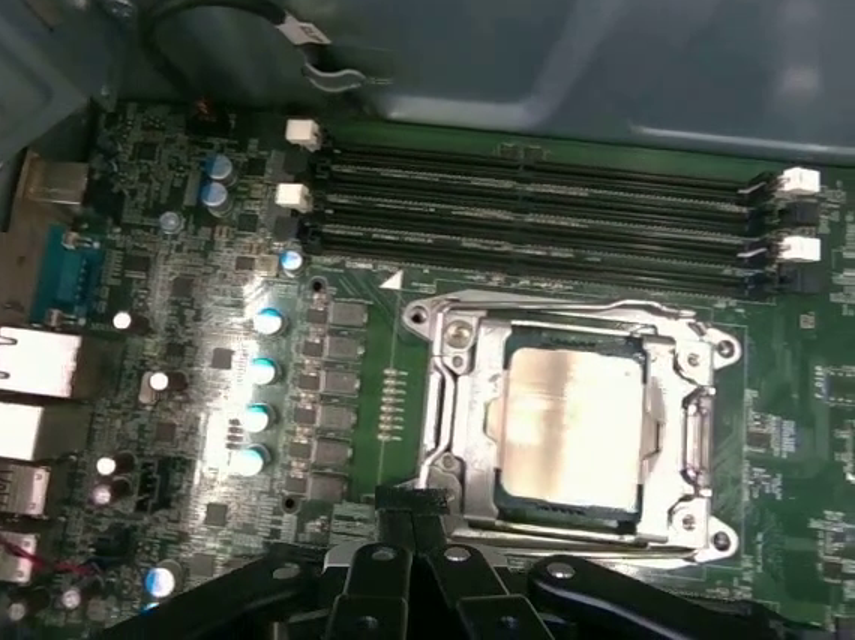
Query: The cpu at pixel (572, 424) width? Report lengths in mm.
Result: 44 millimetres
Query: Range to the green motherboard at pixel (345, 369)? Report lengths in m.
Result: 0.181 metres
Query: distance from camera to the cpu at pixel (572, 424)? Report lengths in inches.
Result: 6.8 inches
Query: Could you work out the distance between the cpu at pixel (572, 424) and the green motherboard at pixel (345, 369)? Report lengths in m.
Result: 0.069 metres
